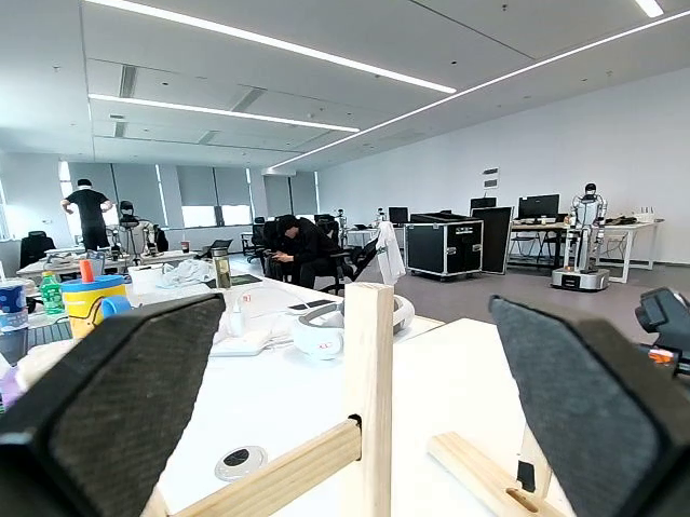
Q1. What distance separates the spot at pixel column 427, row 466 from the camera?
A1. 34.9 cm

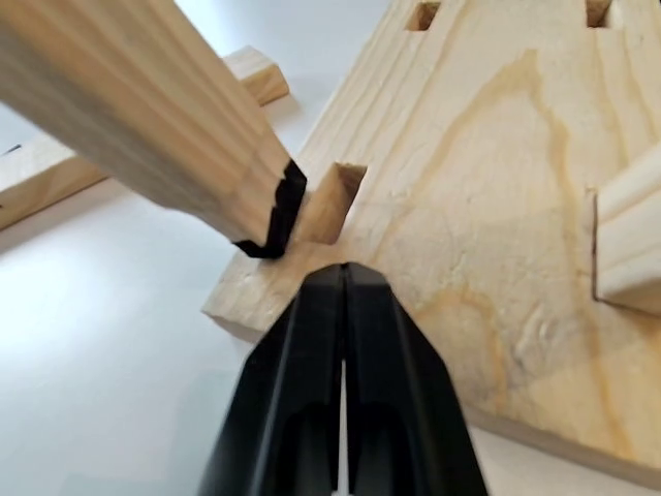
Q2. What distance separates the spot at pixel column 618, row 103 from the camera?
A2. 11.0 cm

